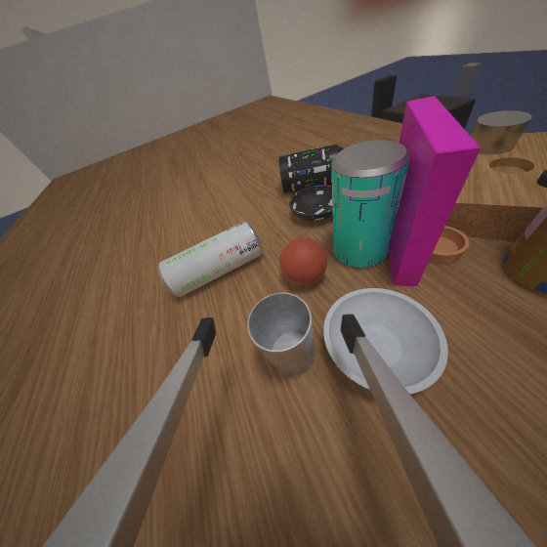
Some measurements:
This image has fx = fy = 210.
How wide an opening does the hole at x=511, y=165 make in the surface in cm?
3.9 cm

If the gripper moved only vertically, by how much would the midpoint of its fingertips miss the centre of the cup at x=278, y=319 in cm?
1.2 cm

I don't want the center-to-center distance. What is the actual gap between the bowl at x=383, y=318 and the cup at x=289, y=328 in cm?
0.9 cm

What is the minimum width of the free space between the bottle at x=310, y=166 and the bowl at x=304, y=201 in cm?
1.7 cm

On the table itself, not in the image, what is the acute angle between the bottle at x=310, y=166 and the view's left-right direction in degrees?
3 degrees

